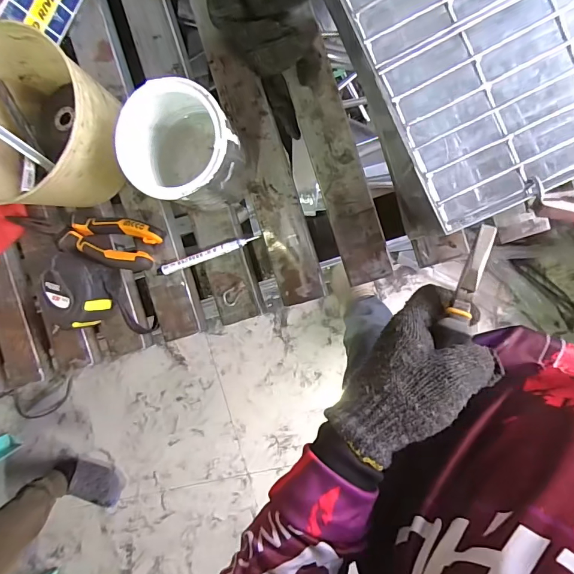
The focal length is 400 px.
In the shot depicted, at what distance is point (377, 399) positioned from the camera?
271 millimetres

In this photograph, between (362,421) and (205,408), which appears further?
(205,408)

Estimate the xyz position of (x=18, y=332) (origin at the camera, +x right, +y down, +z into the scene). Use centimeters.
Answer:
(-33.9, 5.7, 51.0)

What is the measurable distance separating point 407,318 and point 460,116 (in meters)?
0.160

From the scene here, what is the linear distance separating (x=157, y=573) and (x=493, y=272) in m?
1.593

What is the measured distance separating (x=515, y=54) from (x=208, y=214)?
315 mm

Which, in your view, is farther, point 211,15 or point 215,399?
point 215,399

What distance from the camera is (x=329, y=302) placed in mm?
1318

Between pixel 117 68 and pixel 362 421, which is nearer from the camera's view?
pixel 362 421

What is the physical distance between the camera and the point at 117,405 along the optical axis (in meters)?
1.467

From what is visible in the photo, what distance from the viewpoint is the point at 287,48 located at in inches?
15.77

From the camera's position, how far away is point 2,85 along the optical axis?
1.348ft

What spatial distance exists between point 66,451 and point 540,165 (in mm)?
1729

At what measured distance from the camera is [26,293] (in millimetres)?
514

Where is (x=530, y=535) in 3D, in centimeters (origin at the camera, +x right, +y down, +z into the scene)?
(11.8, 12.0, 19.5)

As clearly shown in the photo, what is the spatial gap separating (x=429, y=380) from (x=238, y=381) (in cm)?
117.4

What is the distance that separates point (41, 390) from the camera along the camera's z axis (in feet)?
5.133

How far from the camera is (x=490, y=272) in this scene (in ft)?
3.850

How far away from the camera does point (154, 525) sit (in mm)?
1462

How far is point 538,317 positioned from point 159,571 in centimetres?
158.6

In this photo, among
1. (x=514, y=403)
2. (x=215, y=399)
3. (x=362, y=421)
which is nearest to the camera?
(x=362, y=421)

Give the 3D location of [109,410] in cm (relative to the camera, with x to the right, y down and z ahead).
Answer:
(-65.2, 45.2, 148.0)

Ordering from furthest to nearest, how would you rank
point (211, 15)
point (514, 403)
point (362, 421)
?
point (211, 15) → point (514, 403) → point (362, 421)
